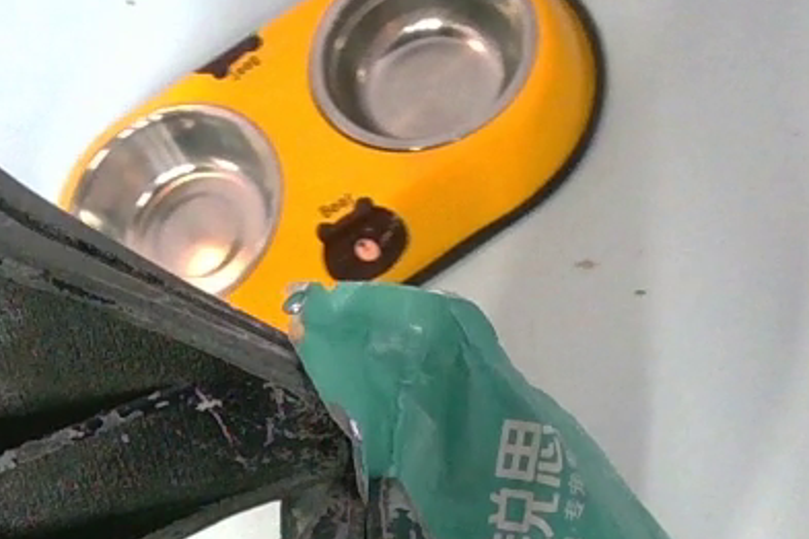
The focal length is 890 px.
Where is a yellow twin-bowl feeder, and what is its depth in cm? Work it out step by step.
Location: (371, 134)
Edges: (267, 25), (429, 273)
Apparent span = √((429 - 267)² + (273 - 25)²) = 296 px
True span ≈ 18.5 cm
Depth = focal length · true span / apparent span = 890 · 18.5 / 296 = 55.6 cm
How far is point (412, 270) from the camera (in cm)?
51.6
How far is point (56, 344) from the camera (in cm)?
12.6
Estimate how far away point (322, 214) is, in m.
0.50
